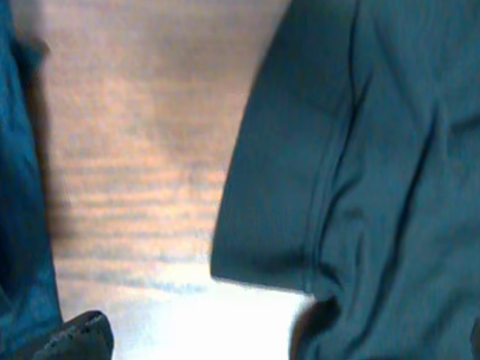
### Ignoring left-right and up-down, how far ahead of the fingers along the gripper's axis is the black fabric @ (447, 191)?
17.7 cm.

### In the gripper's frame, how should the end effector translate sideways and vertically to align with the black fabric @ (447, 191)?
Right 11.0 cm / down 4.7 cm.

